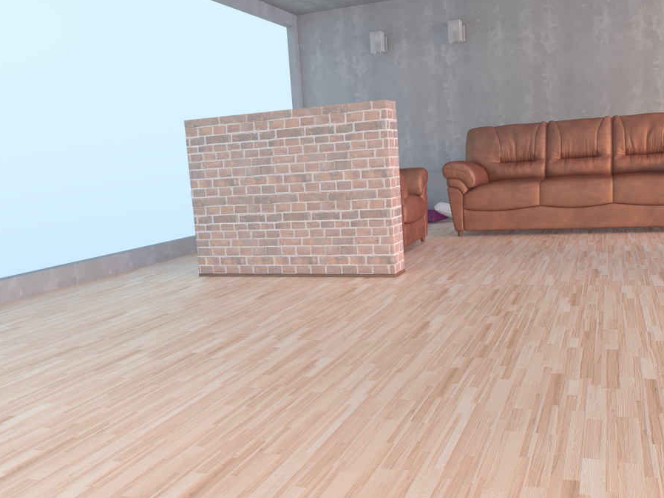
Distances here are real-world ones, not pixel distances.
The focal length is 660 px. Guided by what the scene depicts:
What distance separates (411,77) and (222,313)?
4.94 meters

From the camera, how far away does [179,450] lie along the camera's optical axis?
1.70 m

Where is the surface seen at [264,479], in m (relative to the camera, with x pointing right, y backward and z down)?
(-0.16, -1.51, 0.53)

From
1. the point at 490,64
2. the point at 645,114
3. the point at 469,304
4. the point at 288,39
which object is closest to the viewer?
the point at 469,304

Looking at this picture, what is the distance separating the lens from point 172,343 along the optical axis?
2.78 meters

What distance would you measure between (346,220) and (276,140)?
0.68 meters

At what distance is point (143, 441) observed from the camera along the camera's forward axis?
5.82ft

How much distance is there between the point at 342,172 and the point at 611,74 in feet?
13.2

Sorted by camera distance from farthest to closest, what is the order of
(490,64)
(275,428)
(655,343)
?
(490,64) > (655,343) > (275,428)

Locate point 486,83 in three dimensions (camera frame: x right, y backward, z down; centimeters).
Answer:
(168, -713, -180)

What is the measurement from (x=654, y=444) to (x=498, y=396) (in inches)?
18.5

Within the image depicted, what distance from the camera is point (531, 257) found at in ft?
14.3

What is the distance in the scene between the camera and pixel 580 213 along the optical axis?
5318 mm

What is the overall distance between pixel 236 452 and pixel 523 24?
6.39 metres

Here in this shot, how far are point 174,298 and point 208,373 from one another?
1523 mm

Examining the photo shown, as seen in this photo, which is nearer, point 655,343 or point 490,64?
point 655,343

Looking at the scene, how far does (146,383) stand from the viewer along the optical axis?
228 centimetres

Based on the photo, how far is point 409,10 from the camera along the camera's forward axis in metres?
7.34

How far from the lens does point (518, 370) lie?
213cm

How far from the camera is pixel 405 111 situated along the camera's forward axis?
24.7ft

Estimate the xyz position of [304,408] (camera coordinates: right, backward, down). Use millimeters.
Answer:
(-82, -1929, 473)

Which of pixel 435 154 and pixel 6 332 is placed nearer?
pixel 6 332

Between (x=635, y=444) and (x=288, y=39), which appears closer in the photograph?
(x=635, y=444)
